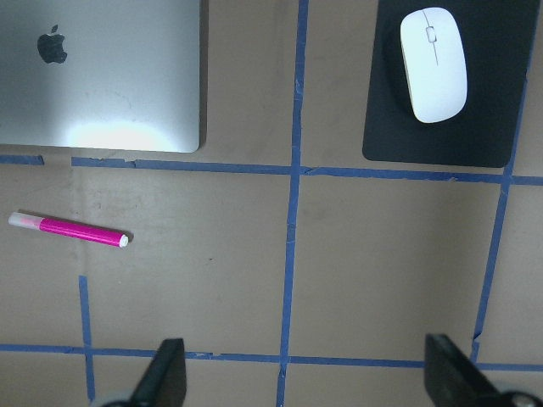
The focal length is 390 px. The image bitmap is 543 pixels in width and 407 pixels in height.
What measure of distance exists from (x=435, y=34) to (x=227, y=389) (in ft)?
1.569

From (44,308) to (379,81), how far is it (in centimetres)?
47.6

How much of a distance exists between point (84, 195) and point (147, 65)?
0.163m

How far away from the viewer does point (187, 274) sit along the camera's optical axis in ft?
1.536

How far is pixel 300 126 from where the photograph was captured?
427 millimetres

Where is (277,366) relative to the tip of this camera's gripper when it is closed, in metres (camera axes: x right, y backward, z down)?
(-0.010, -0.337, 0.150)

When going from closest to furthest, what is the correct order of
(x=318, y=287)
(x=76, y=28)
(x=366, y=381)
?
(x=76, y=28), (x=318, y=287), (x=366, y=381)

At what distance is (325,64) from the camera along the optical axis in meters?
0.412

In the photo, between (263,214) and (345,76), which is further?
(263,214)

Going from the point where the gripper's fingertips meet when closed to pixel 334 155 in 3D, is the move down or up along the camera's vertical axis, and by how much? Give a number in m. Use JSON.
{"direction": "up", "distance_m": 0.110}

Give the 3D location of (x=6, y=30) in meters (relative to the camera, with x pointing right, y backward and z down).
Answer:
(-0.277, -0.399, -0.175)

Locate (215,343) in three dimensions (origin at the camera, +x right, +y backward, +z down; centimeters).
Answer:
(-7.7, -49.0, 17.9)

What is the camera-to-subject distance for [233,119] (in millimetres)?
425

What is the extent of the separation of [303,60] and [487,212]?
270mm

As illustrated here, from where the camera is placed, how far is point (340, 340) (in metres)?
0.488

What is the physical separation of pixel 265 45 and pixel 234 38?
0.032 meters

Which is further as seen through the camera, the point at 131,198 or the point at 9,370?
the point at 9,370

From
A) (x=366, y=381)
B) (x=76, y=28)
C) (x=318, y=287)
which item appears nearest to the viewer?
(x=76, y=28)

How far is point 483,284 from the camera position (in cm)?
47.0

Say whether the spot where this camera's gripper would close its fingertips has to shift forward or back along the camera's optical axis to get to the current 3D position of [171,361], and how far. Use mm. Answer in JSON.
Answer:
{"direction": "back", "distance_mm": 32}

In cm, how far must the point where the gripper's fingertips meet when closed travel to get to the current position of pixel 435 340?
5.1

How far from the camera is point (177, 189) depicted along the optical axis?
1.456 ft

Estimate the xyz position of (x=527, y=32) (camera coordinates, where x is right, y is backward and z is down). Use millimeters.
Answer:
(260, -404, -175)

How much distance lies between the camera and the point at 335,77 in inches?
16.34

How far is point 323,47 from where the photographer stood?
0.408m

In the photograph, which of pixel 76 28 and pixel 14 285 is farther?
pixel 14 285

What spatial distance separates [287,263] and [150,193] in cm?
17.7
